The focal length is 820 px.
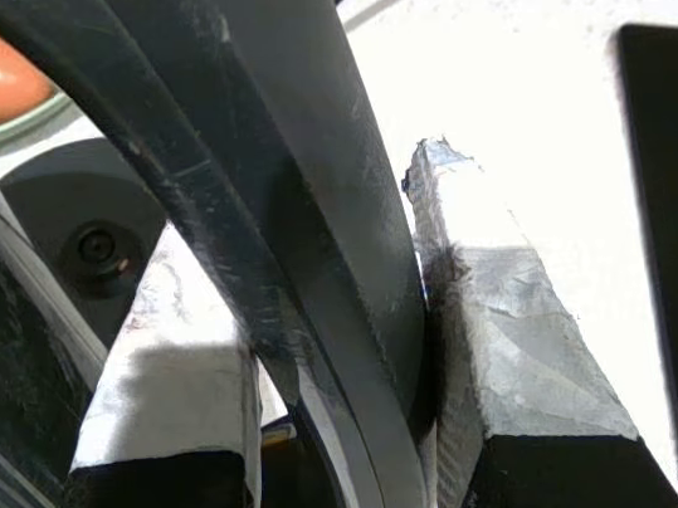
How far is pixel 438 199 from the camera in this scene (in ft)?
0.359

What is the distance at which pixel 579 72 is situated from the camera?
456 millimetres

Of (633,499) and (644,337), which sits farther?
(644,337)

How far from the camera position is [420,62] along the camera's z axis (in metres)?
0.455

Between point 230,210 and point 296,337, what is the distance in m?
0.018

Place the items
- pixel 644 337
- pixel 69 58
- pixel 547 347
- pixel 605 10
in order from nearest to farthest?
pixel 69 58 < pixel 547 347 < pixel 644 337 < pixel 605 10

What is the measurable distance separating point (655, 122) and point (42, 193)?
313 millimetres

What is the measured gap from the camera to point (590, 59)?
0.461 m

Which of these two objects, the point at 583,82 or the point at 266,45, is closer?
the point at 266,45

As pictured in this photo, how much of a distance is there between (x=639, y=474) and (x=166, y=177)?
0.051 meters

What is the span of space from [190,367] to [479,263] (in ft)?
0.120

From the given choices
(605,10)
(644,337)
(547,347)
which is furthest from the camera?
(605,10)

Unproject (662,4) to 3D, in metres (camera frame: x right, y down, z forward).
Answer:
(0.184, -0.144, 0.483)

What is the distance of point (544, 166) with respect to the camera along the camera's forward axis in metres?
0.425

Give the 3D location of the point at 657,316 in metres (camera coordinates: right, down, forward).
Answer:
(0.143, 0.028, 0.386)

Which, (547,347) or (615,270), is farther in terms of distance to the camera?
(615,270)

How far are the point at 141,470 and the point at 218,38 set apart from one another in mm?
41

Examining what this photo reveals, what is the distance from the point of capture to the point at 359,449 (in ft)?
0.326

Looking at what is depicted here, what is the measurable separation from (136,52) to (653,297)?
36.5 cm

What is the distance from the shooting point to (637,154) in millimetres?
427

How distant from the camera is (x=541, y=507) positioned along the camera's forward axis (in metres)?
0.074

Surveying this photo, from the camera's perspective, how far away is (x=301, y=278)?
8.1cm

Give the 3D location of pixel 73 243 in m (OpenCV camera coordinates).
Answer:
(-0.120, -0.005, 0.356)
